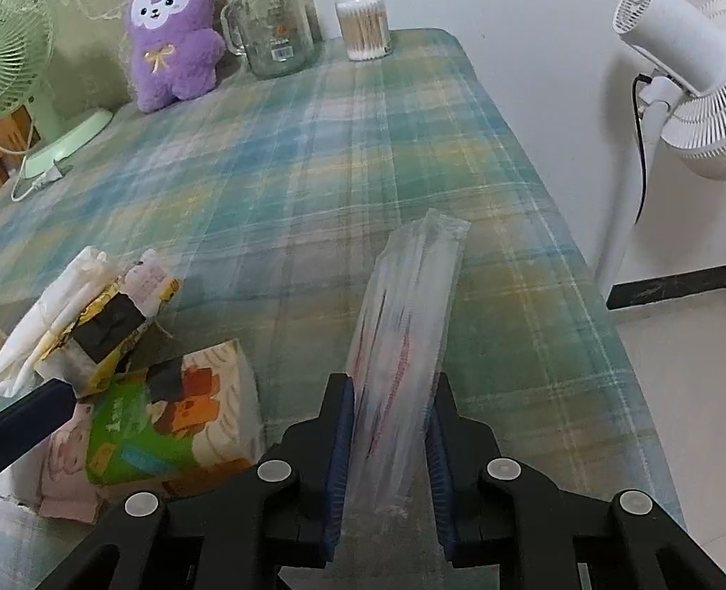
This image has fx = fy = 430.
### Does the camera see point (722, 63) at a greater distance than point (627, 506)?
Yes

### What's the distance from my viewpoint to the cotton-swab tub @ (365, 31)? [inches] No need to be exact.
17 inches

### Hey, which is nearer the camera, the table @ (390, 161) or the white floor fan @ (720, 77)?
The table

